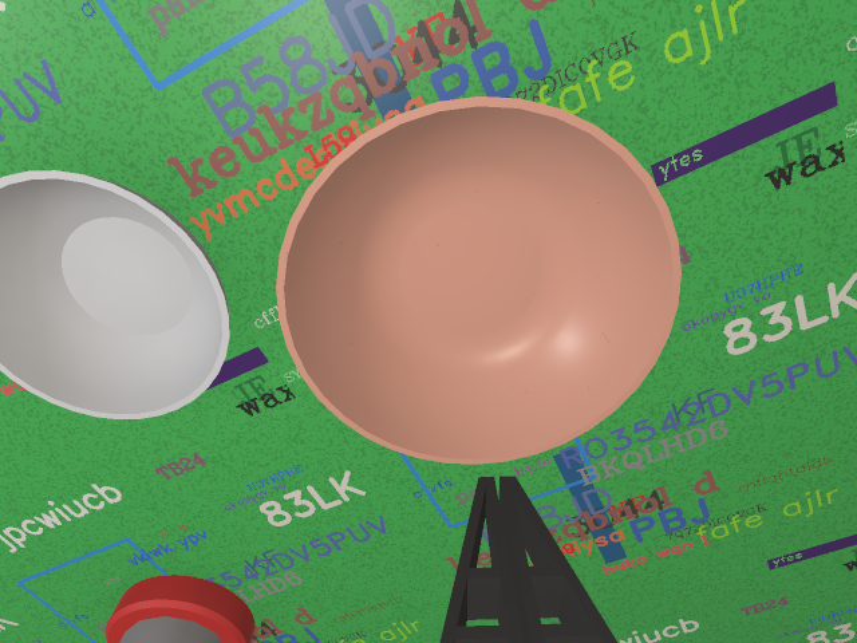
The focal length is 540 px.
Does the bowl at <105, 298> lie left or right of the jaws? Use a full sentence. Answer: Horizontally, the bowl at <105, 298> is offset from the gripper to the left.
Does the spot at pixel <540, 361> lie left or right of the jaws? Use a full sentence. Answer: Horizontally, the spot at pixel <540, 361> is offset from the gripper to the right.
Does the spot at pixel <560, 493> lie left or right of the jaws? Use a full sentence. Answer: Horizontally, the spot at pixel <560, 493> is offset from the gripper to the right.
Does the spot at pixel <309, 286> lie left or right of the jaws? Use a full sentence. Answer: Horizontally, the spot at pixel <309, 286> is offset from the gripper to the left.
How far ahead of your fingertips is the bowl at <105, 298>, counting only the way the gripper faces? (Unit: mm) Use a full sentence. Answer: Counting only the direction the gripper points, the bowl at <105, 298> is ahead of the jaw tips by 158 mm.
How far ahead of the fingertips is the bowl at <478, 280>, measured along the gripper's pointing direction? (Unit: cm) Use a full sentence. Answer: The axial distance from the jaws to the bowl at <478, 280> is 15.7 cm.
